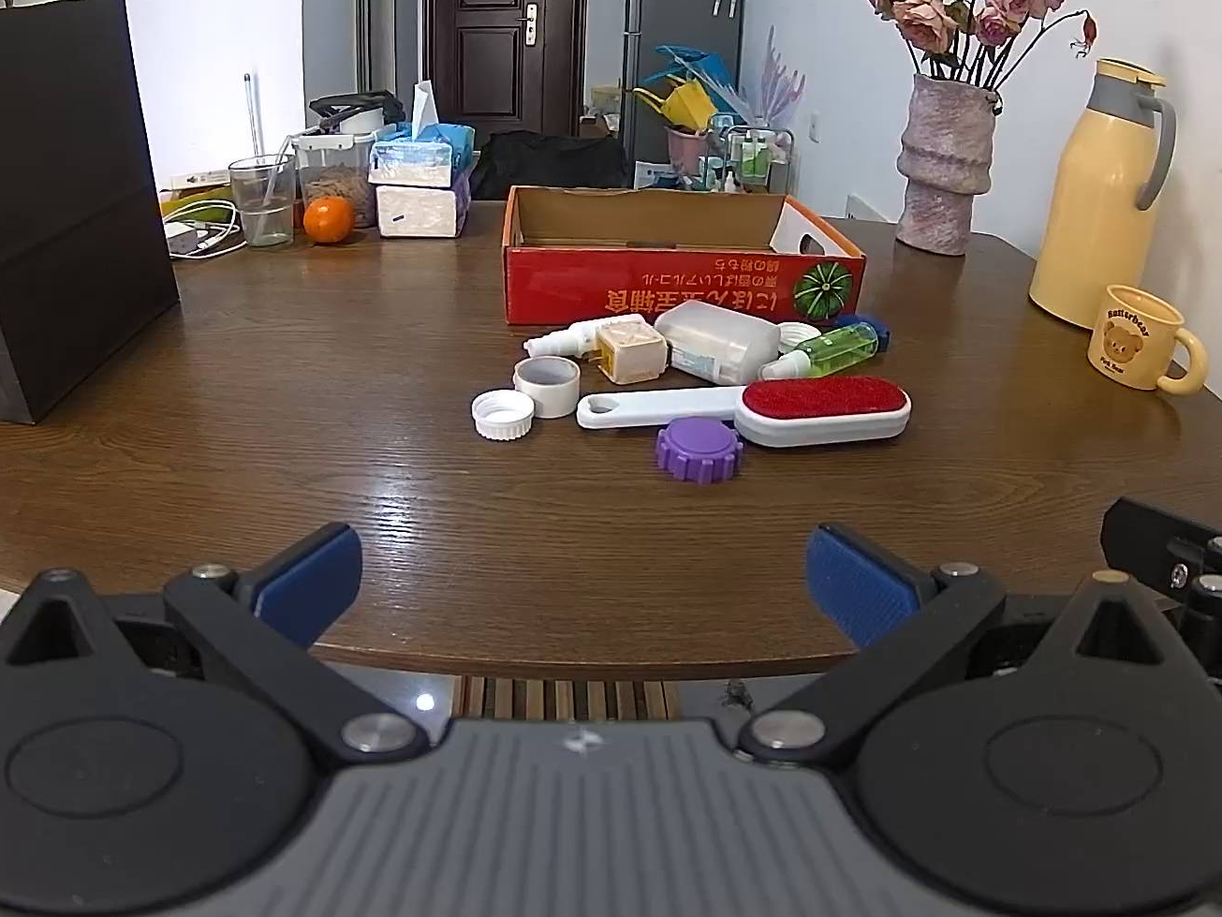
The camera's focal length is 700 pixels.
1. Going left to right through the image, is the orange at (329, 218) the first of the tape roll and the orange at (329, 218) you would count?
Yes.
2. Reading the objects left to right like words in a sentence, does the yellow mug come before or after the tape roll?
After.
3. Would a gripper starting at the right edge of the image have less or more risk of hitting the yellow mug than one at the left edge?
More.
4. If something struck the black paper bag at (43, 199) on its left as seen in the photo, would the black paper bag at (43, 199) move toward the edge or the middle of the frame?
The middle.
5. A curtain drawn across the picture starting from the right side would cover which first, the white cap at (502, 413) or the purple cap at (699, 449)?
The purple cap.
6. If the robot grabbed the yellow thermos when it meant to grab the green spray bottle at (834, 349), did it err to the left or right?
Right.
